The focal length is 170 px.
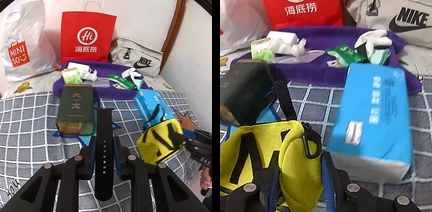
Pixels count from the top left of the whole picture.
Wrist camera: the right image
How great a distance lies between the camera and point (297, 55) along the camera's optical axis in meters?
0.37

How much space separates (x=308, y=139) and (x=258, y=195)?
0.06m

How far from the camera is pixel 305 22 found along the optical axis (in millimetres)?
453

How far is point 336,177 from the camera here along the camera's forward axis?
8.8 cm

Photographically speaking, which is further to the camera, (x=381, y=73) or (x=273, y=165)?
(x=381, y=73)

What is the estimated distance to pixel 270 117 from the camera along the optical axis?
267 millimetres

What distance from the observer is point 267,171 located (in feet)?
0.29

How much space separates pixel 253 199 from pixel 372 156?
0.370ft

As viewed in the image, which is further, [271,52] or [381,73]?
[271,52]

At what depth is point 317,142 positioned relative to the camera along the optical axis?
121mm

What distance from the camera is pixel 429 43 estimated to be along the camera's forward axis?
1.224ft

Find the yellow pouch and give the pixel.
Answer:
[271, 154]

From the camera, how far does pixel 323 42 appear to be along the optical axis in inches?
16.80

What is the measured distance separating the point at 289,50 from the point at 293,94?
128mm

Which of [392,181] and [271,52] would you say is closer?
[392,181]

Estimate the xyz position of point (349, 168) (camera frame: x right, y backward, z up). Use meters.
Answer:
(0.027, -0.171, -0.067)

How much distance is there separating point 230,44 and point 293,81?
301 millimetres

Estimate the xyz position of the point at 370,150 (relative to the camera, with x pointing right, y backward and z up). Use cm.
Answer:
(4.3, -15.1, -4.2)
